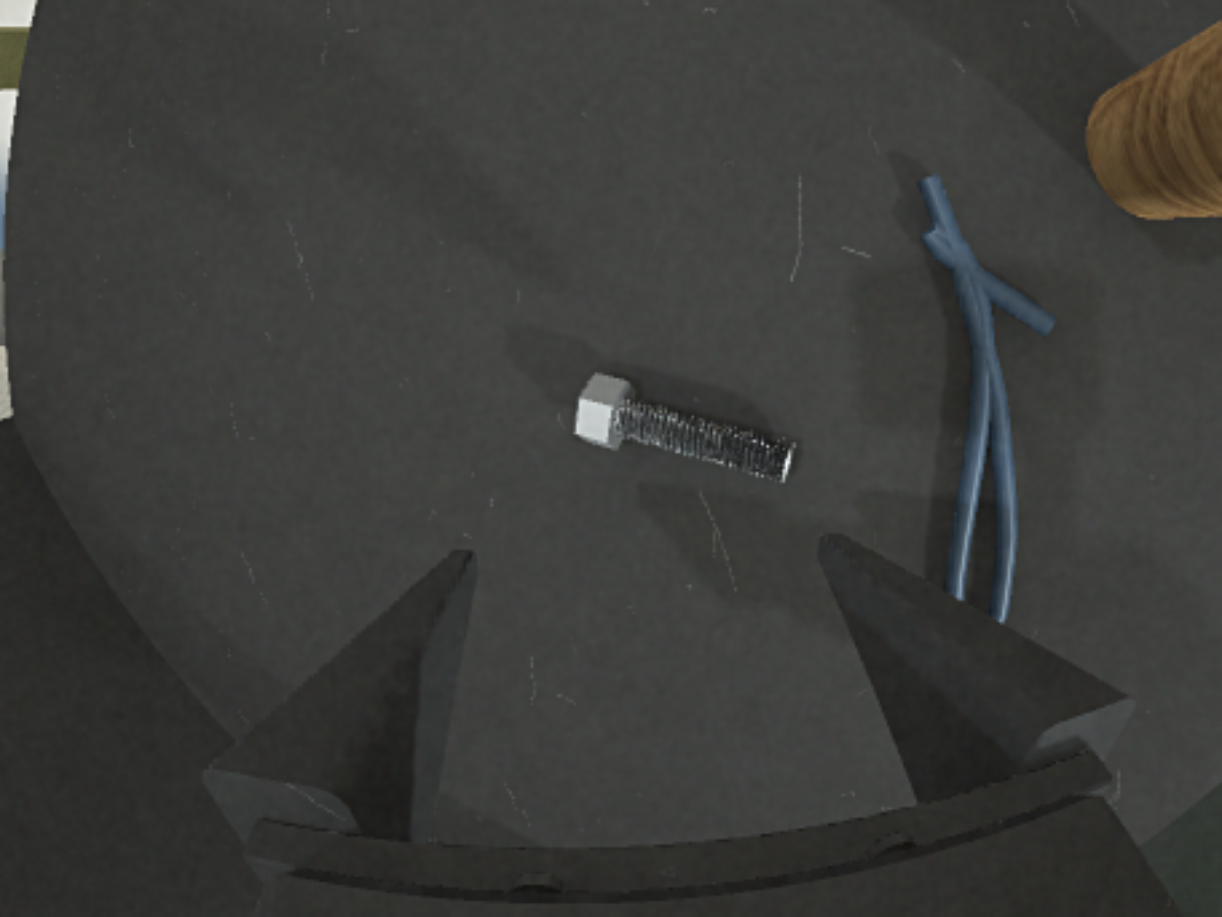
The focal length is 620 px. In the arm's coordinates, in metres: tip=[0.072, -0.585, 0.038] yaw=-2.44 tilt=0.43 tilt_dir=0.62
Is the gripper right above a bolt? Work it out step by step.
Bolt: at (625, 416)
Spot straight below the gripper: (724, 455)
Error right in the image: about -0.025 m
Error up in the image: about 0.013 m
Image right, in the arm's axes = (cos(yaw), sin(yaw)) = (cos(-2.44), sin(-2.44)) = (-0.764, -0.645)
Image up, in the arm's axes = (-sin(yaw), cos(yaw)) = (0.645, -0.764)
Move = error right * image right + error up * image up = -0.025 * (-0.764, -0.645) + 0.013 * (0.645, -0.764) = (0.027, 0.006) m
New position = tip + move = (0.072, -0.585) + (0.027, 0.006) = (0.099, -0.579) m
Distance to move = sqrt(0.027^2 + 0.006^2) = 0.028 m
Lined up (within 0.02 m)? 0.028 >= 0.02, so no
